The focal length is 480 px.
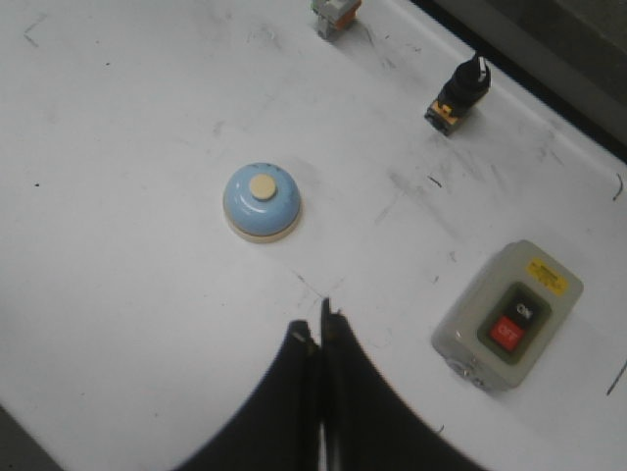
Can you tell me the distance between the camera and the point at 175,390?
0.341 m

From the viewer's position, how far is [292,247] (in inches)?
15.03

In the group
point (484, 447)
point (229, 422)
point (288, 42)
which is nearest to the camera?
point (229, 422)

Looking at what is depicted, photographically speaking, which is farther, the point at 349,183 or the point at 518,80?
the point at 518,80

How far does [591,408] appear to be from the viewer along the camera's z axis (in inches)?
14.32

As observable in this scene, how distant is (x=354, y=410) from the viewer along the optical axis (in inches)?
2.95

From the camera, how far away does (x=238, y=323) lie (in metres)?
0.360

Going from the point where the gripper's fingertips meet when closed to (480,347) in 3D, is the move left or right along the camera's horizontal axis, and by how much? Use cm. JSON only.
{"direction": "right", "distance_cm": 10.9}

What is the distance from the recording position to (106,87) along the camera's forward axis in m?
0.408

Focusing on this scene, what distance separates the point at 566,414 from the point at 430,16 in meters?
0.359

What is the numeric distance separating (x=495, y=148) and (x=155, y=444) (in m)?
0.355

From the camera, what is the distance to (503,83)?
44.4 cm

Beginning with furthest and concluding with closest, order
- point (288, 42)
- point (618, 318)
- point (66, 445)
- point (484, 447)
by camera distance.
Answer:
point (288, 42) → point (618, 318) → point (484, 447) → point (66, 445)

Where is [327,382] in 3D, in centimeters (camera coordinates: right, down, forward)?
(0.3, 3.0, 9.1)

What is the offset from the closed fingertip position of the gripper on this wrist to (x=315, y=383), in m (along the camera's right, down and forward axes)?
(-0.002, -0.003, -0.027)

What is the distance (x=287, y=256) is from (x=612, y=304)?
0.865 ft

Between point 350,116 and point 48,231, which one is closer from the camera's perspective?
point 48,231

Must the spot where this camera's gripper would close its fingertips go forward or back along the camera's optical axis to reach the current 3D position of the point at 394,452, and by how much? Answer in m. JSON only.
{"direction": "back", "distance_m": 0.053}

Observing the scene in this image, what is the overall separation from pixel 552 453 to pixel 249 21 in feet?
1.406

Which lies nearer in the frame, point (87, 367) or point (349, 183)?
point (87, 367)

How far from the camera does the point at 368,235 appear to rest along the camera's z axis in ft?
1.282

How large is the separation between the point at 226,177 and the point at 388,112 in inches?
6.03

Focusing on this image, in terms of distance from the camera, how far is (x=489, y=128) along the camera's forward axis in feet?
1.409

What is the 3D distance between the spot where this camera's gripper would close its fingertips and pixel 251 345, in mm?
251

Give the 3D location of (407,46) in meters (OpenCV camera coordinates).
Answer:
(0.089, -0.164, 0.448)

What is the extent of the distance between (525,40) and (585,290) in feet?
0.700

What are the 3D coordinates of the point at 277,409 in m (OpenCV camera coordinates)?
(-0.005, 0.029, 0.076)
